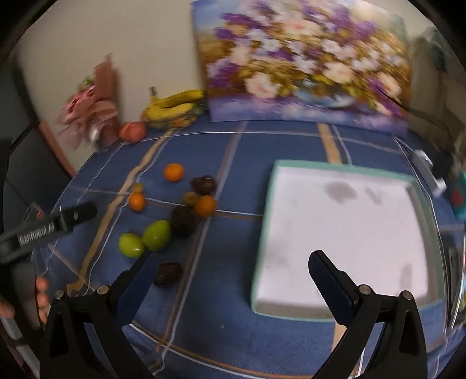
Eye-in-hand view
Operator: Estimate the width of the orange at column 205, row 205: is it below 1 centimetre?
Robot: Nope
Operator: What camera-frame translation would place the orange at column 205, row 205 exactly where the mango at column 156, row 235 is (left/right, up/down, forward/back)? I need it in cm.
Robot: 6.9 centimetres to the left, 4.1 centimetres down, 2.0 centimetres back
